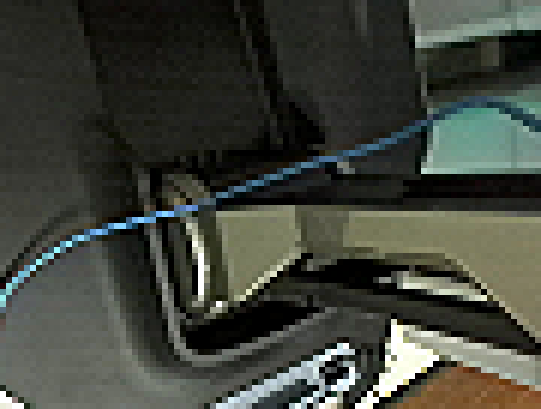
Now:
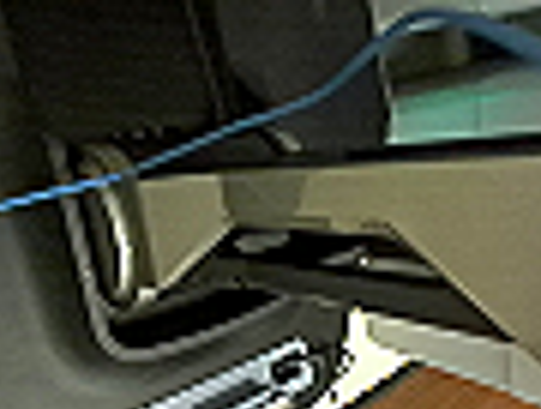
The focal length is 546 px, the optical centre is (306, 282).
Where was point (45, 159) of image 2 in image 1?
[132, 189]
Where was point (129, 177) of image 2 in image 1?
[207, 206]
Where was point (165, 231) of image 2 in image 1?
[242, 254]
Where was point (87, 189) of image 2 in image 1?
[170, 218]
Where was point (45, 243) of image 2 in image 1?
[131, 266]
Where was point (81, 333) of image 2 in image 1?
[160, 342]
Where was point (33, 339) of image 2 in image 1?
[118, 346]
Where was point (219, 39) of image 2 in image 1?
[274, 67]
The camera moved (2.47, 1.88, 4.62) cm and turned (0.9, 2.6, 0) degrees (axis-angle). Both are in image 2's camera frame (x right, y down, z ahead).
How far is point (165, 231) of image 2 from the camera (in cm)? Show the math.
Same point in image 1: (242, 254)
Lens distortion: small
Corrected for the turn = (242, 254) rotated by (-0.9, -2.6, 0) degrees = (217, 262)
Shift in x = 217 - 165 = 52 px
Pixels from centre = 217 - 306 = -89 px
Depth = (focal length × move right - pixels from centre × move ahead) / shift = (546 × 2.47 - (-89) × 4.62) / 52 = (1348.62 - (-411.18)) / 52 = 1759.8 / 52 = 33.8 cm
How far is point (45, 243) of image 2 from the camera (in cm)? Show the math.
Same point in image 1: (131, 266)
Lens distortion: small
Corrected for the turn = (131, 266) rotated by (-0.9, -2.6, 0) degrees = (103, 274)
Shift in x = 103 - 45 = 58 px
Pixels from centre = 103 - 306 = -203 px
Depth = (focal length × move right - pixels from centre × move ahead) / shift = (546 × 2.47 - (-203) × 4.62) / 58 = (1348.62 - (-937.86)) / 58 = 2286.48 / 58 = 39.4 cm
